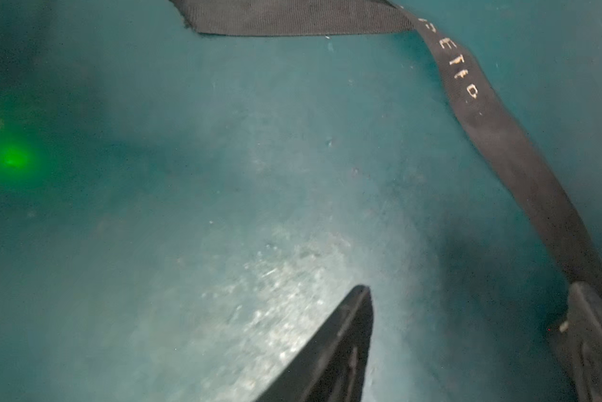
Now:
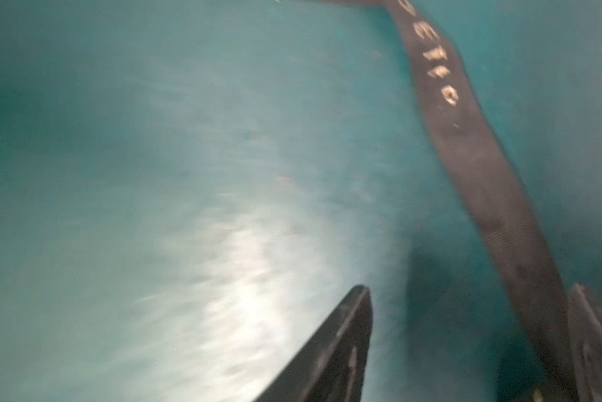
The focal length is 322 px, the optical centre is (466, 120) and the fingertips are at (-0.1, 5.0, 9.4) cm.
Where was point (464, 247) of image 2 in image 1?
[502, 207]
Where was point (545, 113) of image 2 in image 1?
[551, 94]
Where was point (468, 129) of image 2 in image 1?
[490, 115]
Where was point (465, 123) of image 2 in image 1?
[488, 111]
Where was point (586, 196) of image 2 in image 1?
[594, 155]
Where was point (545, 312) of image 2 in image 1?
[573, 248]
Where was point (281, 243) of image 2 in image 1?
[358, 221]
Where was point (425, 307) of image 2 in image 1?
[476, 259]
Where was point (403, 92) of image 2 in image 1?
[435, 94]
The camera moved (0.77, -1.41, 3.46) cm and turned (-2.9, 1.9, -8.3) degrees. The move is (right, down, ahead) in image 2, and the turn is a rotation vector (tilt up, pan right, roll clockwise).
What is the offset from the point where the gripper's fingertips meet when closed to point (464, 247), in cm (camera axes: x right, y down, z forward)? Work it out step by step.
In image 1: (502, 207)
Lens distortion: small
Corrected for the turn = (502, 207) rotated by (2.9, -1.9, 8.3) degrees = (479, 193)
Disparity in y = 193 - 247 = -54 px
Pixels from centre = 193 - 120 = 73 px
Depth = (focal length * move down - pixels from centre * move ahead) / disparity = (322 * (-1.41) - 73 * 3.46) / (-54) = (-454.02 - 252.58) / (-54) = -706.6 / (-54) = 13.1 cm
Right of the camera: about -0.1 cm
Down from the camera: about 4.8 cm
From the fingertips = (right, down, depth) - fingertips = (-0.1, 4.8, 13.1) - (-0.1, 5.0, 9.4) = (0.0, -0.2, 3.7) cm
Between the fingers? no
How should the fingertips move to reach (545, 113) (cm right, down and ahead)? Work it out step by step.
In image 1: (551, 94)
Lens distortion: small
Corrected for the turn = (551, 94) rotated by (2.9, -1.9, 8.3) degrees = (544, 90)
Disparity in y = 90 - 113 = -23 px
Pixels from centre = 90 - 120 = -30 px
Depth = (focal length * move down - pixels from centre * move ahead) / disparity = (322 * (-1.41) - (-30) * 3.46) / (-23) = (-454.02 - (-103.8)) / (-23) = -350.22 / (-23) = 15.2 cm
Right of the camera = (x - centre x) * depth / focal length = (545 - 466) * 15.2 / 322 = 3.7 cm
Down from the camera = (y - centre y) * depth / focal length = (113 - 120) * 15.2 / 322 = -0.3 cm
From the fingertips = (right, down, depth) - fingertips = (3.7, -0.3, 15.2) - (-0.1, 5.0, 9.4) = (3.8, -5.3, 5.8) cm
Between the fingers? no
